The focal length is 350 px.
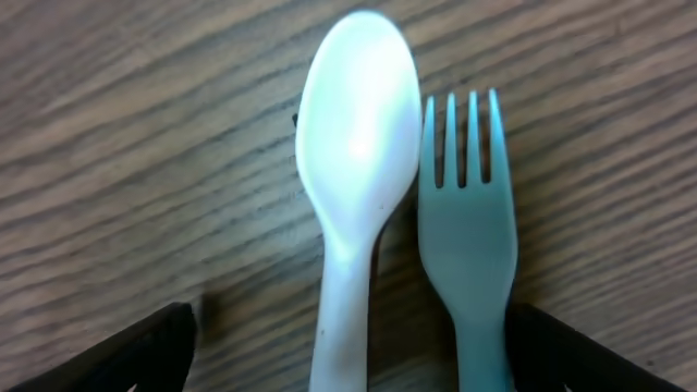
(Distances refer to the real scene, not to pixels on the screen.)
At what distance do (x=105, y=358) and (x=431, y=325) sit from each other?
3.06 inches

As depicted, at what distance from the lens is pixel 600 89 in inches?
3.71

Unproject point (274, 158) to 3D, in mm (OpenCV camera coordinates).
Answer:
(-20, -11, 103)

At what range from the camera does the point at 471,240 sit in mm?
95

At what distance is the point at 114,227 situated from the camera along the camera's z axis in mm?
108

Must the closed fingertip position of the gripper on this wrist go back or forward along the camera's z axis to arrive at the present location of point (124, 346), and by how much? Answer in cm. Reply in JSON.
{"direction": "back", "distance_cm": 2.7}

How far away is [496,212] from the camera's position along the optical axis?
0.094m

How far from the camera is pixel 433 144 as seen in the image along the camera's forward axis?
9.6 cm

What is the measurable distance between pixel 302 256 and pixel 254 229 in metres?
0.016

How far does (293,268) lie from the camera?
0.104 m

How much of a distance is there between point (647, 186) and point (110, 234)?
15.5 centimetres

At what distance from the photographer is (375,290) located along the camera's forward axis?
101 mm

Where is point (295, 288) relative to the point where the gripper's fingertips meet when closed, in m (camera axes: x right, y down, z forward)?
(-0.014, -0.007, 0.009)

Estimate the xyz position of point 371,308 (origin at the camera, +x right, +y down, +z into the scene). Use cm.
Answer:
(0.8, 3.3, 10.2)

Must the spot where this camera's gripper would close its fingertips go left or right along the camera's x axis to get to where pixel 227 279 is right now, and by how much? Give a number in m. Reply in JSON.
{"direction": "left", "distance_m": 0.035}

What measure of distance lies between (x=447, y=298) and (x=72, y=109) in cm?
12.5

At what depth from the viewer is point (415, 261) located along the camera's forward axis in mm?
100

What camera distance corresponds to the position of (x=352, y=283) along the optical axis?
0.307ft

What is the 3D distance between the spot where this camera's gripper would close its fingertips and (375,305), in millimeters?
11

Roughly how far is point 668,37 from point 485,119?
0.051 meters

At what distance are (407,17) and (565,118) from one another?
0.168 ft

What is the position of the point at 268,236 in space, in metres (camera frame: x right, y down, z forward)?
(-0.023, 0.012, 0.104)
